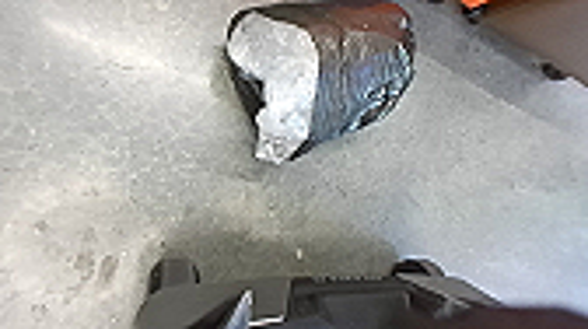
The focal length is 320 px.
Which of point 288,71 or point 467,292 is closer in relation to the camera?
point 288,71

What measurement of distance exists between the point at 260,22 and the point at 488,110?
88.4cm

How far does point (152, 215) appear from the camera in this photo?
1.988ft

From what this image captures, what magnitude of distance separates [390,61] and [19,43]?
2.039ft

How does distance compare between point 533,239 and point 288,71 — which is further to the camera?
point 533,239

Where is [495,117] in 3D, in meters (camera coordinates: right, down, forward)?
(0.679, -0.158, 1.071)

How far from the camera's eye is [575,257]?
128.1 cm

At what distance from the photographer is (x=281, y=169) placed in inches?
28.21

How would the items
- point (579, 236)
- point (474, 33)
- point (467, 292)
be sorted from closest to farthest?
1. point (467, 292)
2. point (474, 33)
3. point (579, 236)

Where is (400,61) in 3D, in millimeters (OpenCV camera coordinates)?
(187, -181, 557)

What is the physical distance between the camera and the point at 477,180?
102.6 cm

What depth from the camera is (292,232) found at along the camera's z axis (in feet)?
2.369

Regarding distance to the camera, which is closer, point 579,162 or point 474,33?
point 474,33

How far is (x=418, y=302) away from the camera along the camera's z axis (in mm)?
556

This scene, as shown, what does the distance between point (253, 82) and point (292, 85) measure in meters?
0.215

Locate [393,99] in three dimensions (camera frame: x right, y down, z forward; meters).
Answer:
(0.204, -0.132, 0.650)

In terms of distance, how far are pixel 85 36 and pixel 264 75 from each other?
13.00 inches

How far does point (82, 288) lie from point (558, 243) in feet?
5.085

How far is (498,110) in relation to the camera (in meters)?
1.079

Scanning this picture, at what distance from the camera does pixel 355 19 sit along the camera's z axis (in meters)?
0.498

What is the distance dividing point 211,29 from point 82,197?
41.0 centimetres

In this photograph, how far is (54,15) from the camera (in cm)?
55.0

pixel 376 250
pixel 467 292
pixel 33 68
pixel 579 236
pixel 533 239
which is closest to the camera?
pixel 33 68
